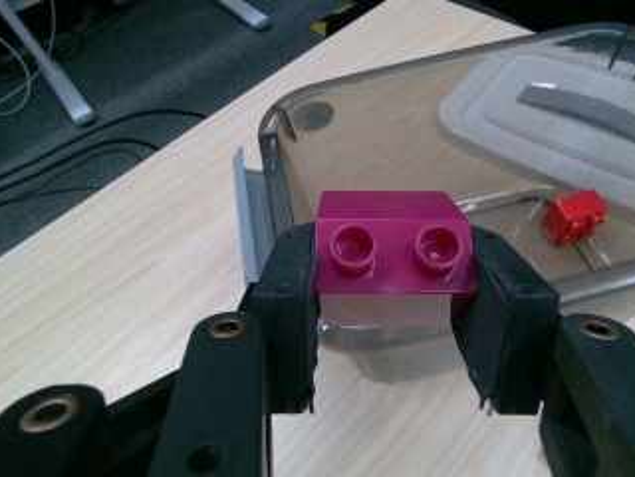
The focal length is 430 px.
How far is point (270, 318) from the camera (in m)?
0.074
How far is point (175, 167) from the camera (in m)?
0.414
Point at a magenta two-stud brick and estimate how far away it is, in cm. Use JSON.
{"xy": [395, 257], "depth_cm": 8.7}
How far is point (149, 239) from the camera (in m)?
0.367
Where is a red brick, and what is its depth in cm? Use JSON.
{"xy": [572, 217], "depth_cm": 29.4}
